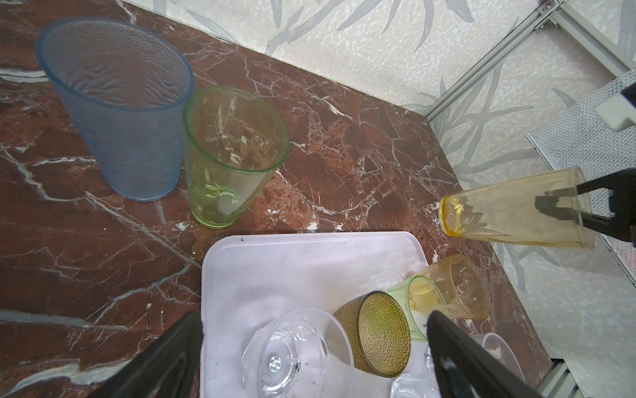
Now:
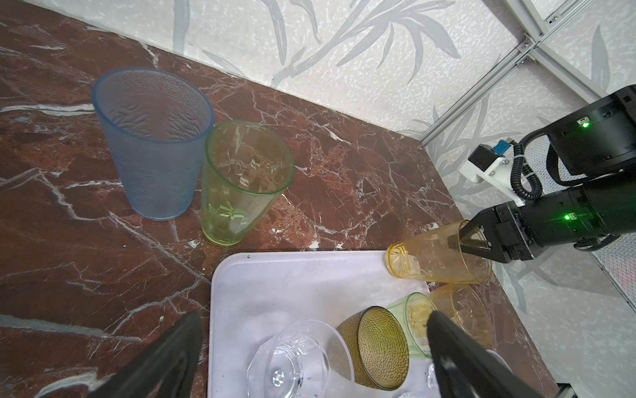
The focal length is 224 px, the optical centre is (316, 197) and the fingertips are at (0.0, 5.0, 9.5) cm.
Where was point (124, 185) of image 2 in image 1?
[98, 162]
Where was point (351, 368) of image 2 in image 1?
[351, 355]
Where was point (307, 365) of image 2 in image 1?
[305, 350]
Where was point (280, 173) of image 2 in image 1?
[274, 148]
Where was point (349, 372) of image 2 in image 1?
[349, 358]
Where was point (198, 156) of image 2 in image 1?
[177, 128]
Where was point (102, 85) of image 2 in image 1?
[50, 37]
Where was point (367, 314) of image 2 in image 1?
[367, 299]
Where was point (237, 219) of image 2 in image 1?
[226, 199]
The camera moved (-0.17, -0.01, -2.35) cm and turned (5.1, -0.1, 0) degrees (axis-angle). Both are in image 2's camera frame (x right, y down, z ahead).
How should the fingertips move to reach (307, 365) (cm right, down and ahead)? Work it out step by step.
In image 1: (305, 350)
Lens distortion: small
Corrected for the turn = (305, 350) rotated by (-5.1, 0.1, 0) degrees = (305, 381)
Disparity in y = 381 - 365 = 16 px
Pixels from centre = 381 - 197 = 184 px
Depth = (focal length * move down - pixels from centre * move ahead) / disparity = (224 * (-0.01) - 184 * (-2.35)) / 16 = (-2.24 - (-432.4)) / 16 = 430.16 / 16 = 26.9 cm
Right of the camera ≈ -1.1 cm
Down from the camera ≈ 18.9 cm
Offset = (right, down, depth) - fingertips = (-1.1, 18.9, 26.9) - (0.0, 5.0, 9.5) = (-1.1, 13.9, 17.4) cm
Is that point where the fingertips would close? no
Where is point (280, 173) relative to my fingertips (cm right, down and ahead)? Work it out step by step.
In image 1: (274, 148)
Lens distortion: small
Corrected for the turn = (274, 148) rotated by (-5.1, 0.1, 0) degrees = (275, 169)
Disparity in x = 275 - 280 = -5 px, too small to triangulate
Depth by eye ≈ 23.6 cm
Right of the camera = (x - centre x) * depth / focal length = (280 - 316) * 23.6 / 224 = -3.8 cm
Down from the camera = (y - centre y) * depth / focal length = (173 - 197) * 23.6 / 224 = -2.5 cm
Offset = (right, down, depth) - fingertips = (-3.8, -2.5, 23.6) - (0.0, 5.0, 9.5) = (-3.8, -7.5, 14.1) cm
Is that point where the fingertips would close? no
